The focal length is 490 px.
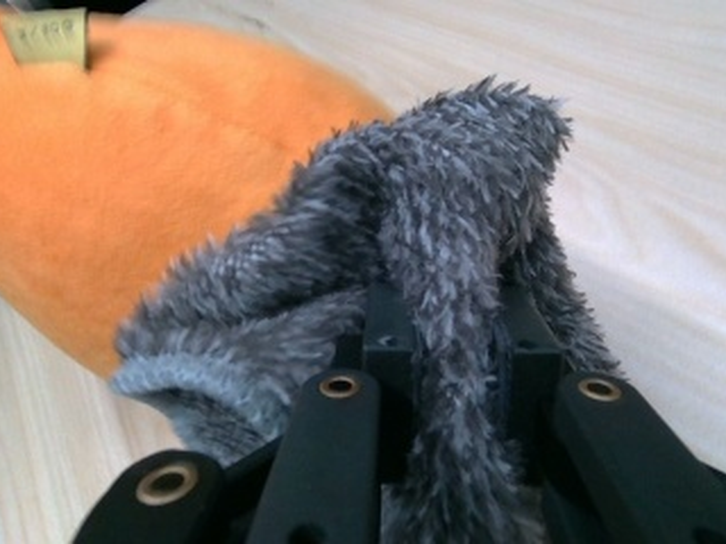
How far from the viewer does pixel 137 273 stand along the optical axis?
0.119 metres

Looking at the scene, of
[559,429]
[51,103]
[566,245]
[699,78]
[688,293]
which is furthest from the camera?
[699,78]

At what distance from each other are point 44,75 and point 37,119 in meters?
0.011

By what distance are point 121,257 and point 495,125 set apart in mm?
96

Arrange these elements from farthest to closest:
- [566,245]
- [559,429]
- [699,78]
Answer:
1. [699,78]
2. [566,245]
3. [559,429]

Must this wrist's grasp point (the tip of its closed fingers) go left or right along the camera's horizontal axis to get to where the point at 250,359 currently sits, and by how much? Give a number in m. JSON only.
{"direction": "left", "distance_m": 0.036}

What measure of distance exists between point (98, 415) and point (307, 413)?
172 mm

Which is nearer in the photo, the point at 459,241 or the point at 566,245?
the point at 459,241

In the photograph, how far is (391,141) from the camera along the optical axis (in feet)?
0.304

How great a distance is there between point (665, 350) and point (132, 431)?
7.45 inches

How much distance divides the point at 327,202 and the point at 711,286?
0.442 feet

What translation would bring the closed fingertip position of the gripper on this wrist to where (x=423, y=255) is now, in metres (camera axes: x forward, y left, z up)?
(-0.027, 0.005, 0.009)

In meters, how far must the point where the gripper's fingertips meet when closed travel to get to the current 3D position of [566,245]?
0.092

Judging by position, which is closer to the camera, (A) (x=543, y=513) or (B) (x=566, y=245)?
(A) (x=543, y=513)

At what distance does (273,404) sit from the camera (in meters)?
0.087

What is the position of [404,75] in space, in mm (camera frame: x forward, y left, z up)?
(281, -24, 113)

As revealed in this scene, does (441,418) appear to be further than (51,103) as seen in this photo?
No

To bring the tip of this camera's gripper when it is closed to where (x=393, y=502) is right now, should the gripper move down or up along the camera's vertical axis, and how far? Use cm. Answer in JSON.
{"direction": "down", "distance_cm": 2.9}

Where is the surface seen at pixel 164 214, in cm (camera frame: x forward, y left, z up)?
(12.2, 4.8, 1.4)

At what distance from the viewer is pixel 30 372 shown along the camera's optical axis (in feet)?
0.749

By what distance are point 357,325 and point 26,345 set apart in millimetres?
219

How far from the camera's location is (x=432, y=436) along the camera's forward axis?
0.075 m

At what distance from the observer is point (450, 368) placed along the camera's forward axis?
0.076m

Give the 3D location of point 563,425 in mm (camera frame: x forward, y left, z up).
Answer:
(65, -27, -21)

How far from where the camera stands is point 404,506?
0.075 meters

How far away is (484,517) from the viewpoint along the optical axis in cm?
6.9

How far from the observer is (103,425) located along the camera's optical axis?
198 mm
